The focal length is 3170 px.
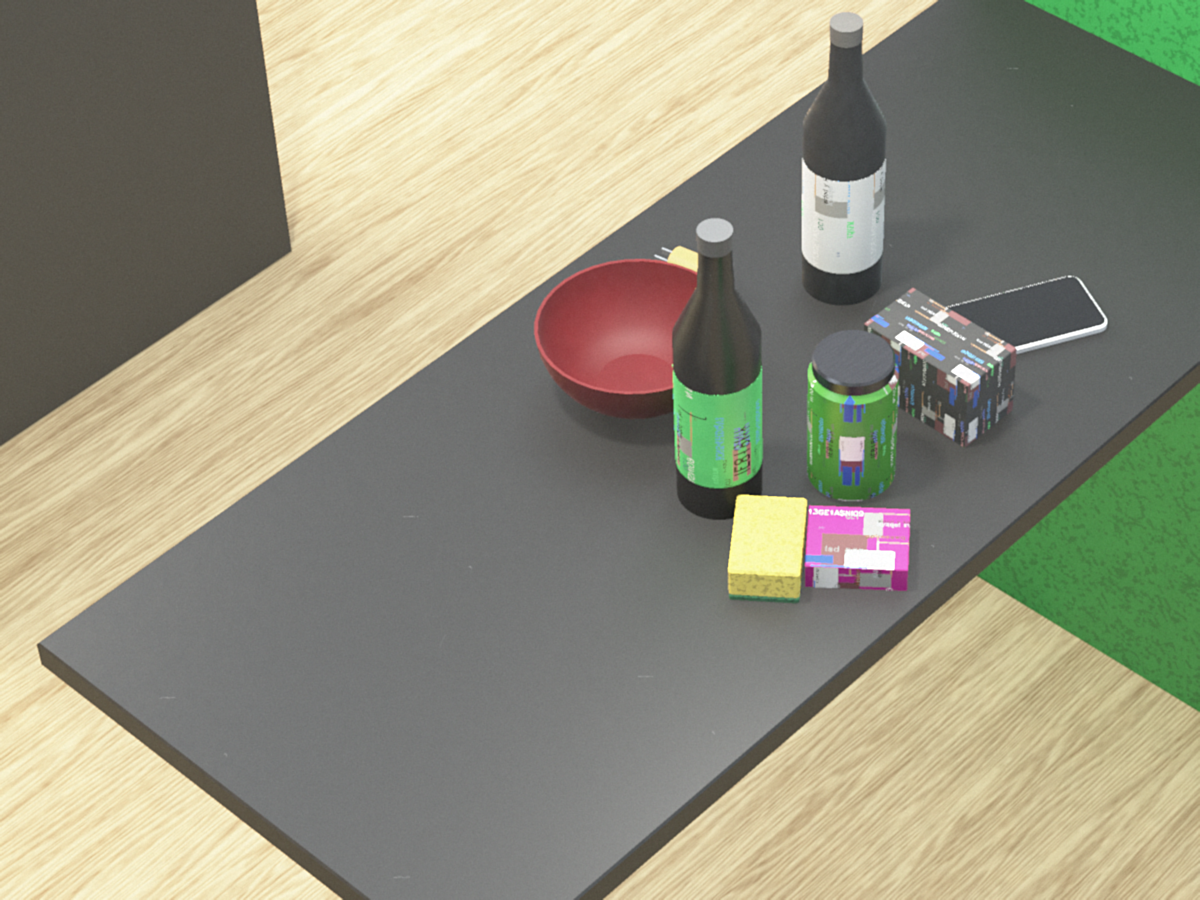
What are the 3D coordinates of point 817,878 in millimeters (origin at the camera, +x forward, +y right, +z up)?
(3603, 248, -488)

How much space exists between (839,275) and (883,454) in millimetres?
258

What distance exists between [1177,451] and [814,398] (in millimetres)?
927

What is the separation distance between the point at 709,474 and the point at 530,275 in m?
1.662

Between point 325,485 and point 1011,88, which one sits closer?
point 325,485

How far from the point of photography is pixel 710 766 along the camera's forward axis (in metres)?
2.580

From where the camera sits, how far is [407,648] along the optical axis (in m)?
2.686

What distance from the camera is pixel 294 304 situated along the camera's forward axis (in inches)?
171.21

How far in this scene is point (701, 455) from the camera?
8.956ft

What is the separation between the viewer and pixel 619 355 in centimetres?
293.3

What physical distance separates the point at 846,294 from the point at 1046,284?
18.9 centimetres

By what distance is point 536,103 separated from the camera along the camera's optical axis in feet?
15.251

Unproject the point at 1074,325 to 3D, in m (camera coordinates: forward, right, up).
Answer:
(2.932, 0.440, 0.115)

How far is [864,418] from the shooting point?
2.714 m

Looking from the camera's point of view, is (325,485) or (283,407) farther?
(283,407)

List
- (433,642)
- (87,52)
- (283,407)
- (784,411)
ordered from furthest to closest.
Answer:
(283,407) → (87,52) → (784,411) → (433,642)

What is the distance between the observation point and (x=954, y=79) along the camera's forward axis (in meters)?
3.217
